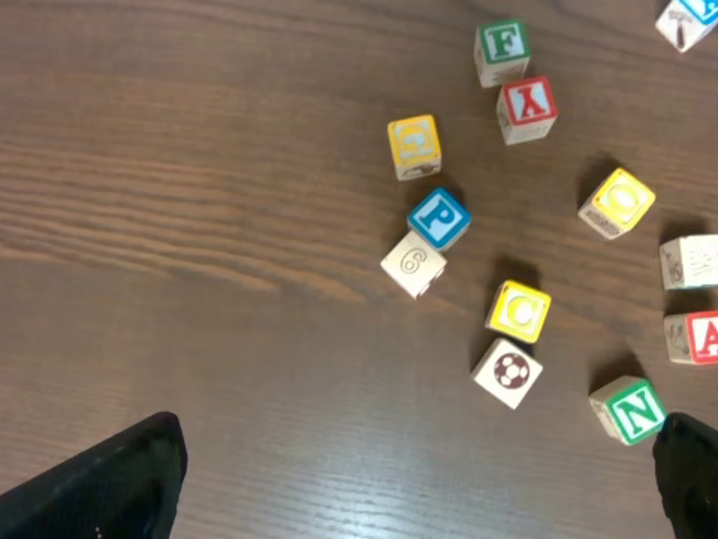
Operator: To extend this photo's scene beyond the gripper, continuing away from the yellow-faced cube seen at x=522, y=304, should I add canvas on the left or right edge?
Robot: left
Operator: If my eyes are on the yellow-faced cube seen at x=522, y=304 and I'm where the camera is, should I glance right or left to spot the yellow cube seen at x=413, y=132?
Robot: left
